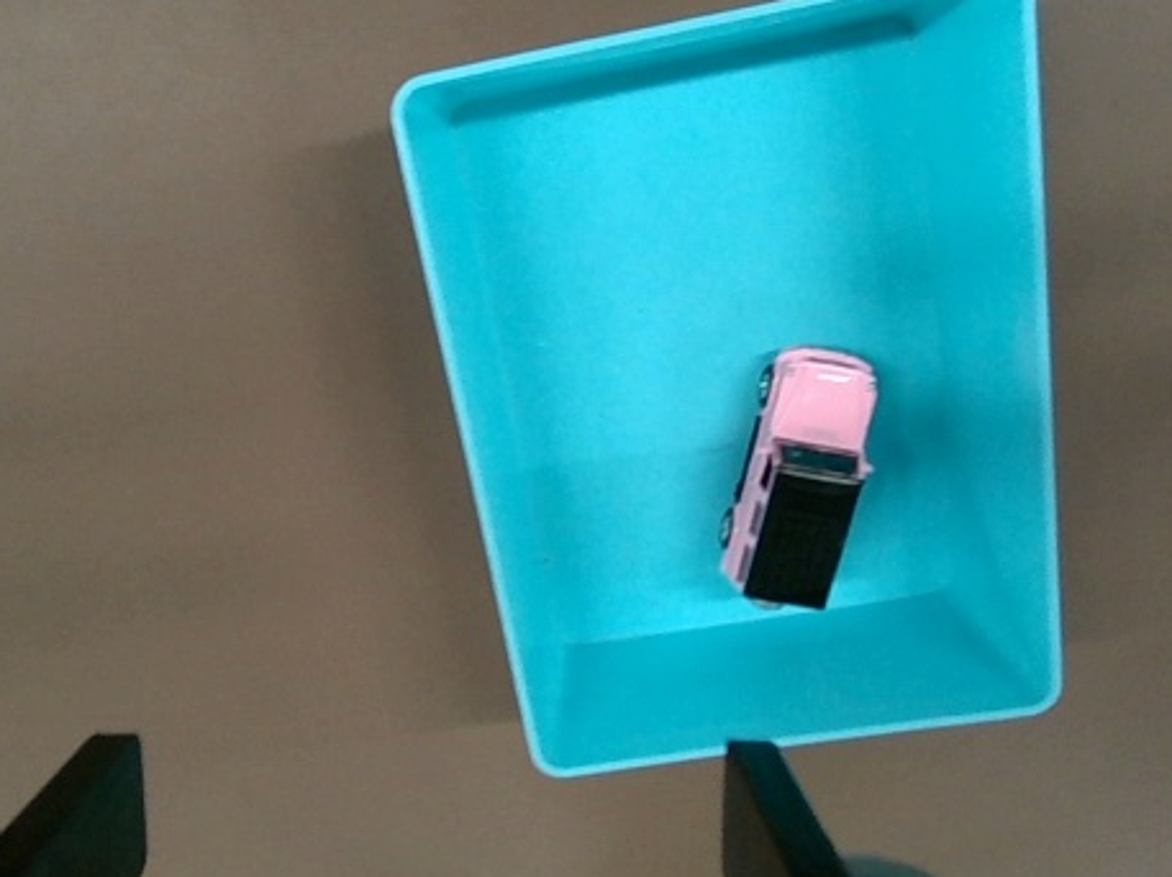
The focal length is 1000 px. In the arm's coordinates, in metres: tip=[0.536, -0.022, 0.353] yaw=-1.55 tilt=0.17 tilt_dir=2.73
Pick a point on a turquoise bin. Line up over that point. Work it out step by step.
Turquoise bin: at (660, 206)
Going straight down, the gripper lands at: (527, 334)
Gap right in the image ≈ 0.065 m
Gap up in the image ≈ 0.065 m
Image right, in the arm's axes = (cos(yaw), sin(yaw)) = (cos(-1.55), sin(-1.55)) = (0.021, -1.000)
Image up, in the arm's axes = (-sin(yaw), cos(yaw)) = (1.000, 0.021)
Move = gap right * image right + gap up * image up = 0.065 * (0.021, -1.000) + 0.065 * (1.000, 0.021) = (0.066, -0.064) m
Goal = tip + move = (0.536, -0.022) + (0.066, -0.064) = (0.602, -0.086) m
Distance to move = sqrt(0.066^2 + (-0.064)^2) = 0.092 m
Lined up before the move (within 0.02 m)? 0.092 >= 0.02, so no
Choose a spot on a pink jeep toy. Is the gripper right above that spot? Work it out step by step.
Pink jeep toy: at (786, 526)
Going straight down, the gripper lands at: (527, 334)
Gap right in the image ≈ 0.125 m
Gap up in the image ≈ -0.083 m
Image right, in the arm's axes = (cos(yaw), sin(yaw)) = (cos(-1.55), sin(-1.55)) = (0.021, -1.000)
Image up, in the arm's axes = (-sin(yaw), cos(yaw)) = (1.000, 0.021)
Move = gap right * image right + gap up * image up = 0.125 * (0.021, -1.000) + (-0.083) * (1.000, 0.021) = (-0.080, -0.127) m
Goal = tip + move = (0.536, -0.022) + (-0.080, -0.127) = (0.456, -0.149) m
Distance to move = sqrt((-0.080)^2 + (-0.127)^2) = 0.150 m
Lined up (within 0.02 m)? 0.150 >= 0.02, so no
